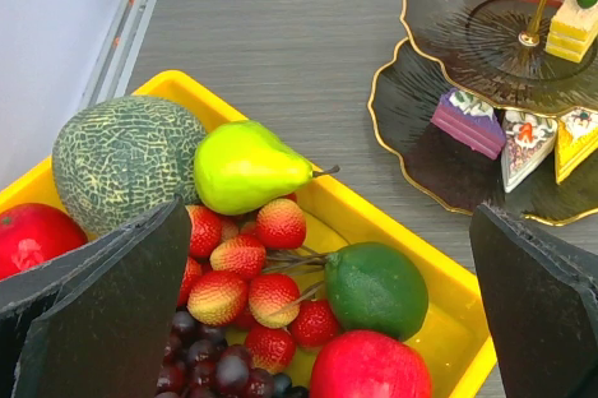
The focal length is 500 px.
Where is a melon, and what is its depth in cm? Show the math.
Position in the image: (123, 156)
Endpoints: (55, 184), (205, 134)
Size in pixels = sqrt((205 - 55)**2 + (184 - 134)**2) = 158 px
True size ~ 11.1 cm
Depth = focal length * true size / size in pixels = 500 * 11.1 / 158 = 35.1 cm
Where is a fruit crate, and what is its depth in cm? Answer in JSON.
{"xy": [454, 345], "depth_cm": 37.2}
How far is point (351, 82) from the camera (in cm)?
52.7
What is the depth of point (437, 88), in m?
0.500
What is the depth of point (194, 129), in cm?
38.7
